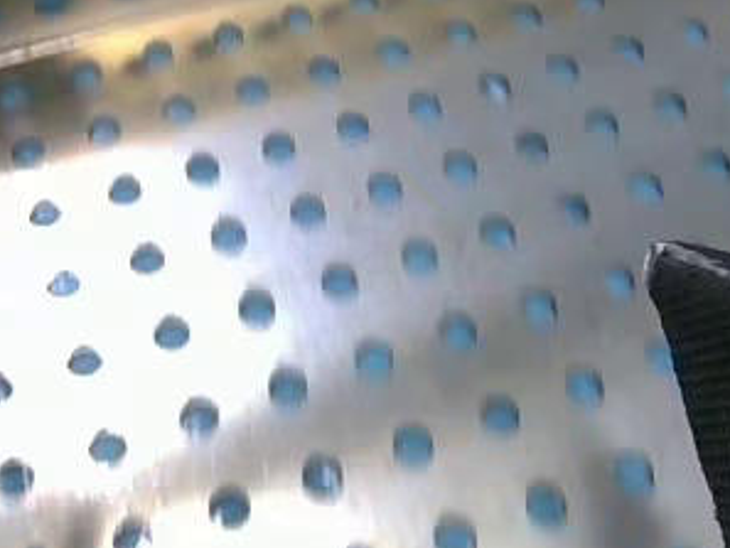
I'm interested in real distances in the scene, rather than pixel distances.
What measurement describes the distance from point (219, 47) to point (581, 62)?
0.07m

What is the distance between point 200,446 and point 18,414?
0.03 meters

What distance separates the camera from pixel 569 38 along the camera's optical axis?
199 mm

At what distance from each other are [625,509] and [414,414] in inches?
1.29

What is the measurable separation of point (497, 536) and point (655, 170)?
0.07m

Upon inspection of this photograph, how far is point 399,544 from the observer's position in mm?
146

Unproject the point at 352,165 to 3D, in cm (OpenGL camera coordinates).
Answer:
(-0.3, 2.0, -17.8)

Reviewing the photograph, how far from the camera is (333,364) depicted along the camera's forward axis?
0.518 feet

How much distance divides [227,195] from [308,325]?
0.095ft

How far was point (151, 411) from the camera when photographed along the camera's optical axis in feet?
0.49

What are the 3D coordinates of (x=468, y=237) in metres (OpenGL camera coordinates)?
(0.017, 0.007, -0.173)

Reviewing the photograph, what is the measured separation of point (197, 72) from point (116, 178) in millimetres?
28

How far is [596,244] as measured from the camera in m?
0.18

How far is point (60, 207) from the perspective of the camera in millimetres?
166

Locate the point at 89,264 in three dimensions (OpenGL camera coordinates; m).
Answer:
(-0.047, 0.001, -0.161)

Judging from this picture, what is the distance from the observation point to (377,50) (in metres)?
0.19

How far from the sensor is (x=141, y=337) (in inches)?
6.11

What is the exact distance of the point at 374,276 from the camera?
0.17 meters
